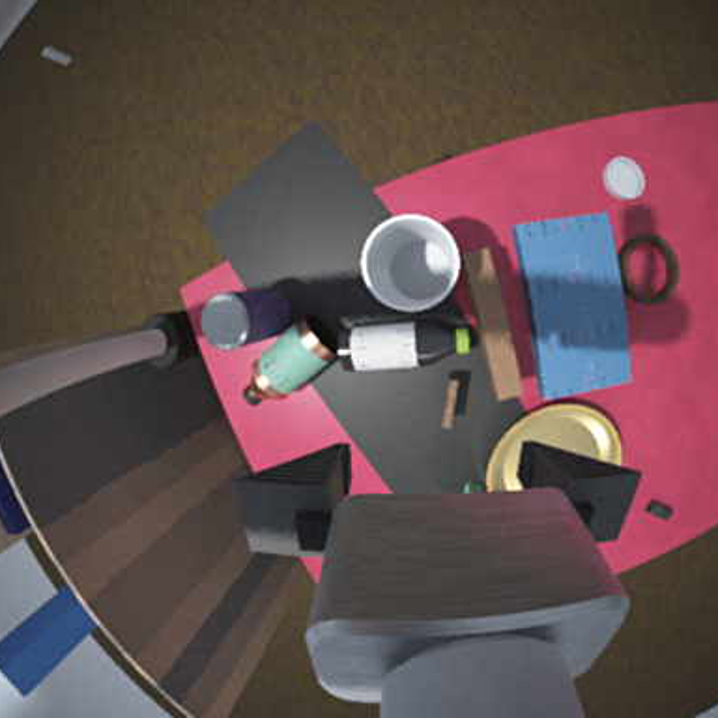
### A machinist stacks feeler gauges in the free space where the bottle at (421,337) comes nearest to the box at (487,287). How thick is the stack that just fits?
1.4 cm

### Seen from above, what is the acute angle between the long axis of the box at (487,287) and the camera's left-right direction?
73°

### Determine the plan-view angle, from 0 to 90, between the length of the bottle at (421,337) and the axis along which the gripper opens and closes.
6°

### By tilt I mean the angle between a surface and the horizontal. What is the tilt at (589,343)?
0°

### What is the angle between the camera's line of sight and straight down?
17°

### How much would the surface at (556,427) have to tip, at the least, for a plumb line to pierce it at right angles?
1°

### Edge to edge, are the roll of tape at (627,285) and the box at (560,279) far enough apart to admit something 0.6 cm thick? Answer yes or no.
yes

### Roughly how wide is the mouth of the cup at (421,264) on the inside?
8.1 cm

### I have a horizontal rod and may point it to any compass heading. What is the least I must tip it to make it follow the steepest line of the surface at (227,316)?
0°

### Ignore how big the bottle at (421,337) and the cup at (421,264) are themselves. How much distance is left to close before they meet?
2.1 cm

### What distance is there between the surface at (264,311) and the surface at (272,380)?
8.7 cm

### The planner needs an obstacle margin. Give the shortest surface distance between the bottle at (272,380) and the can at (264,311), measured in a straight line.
0.8 cm

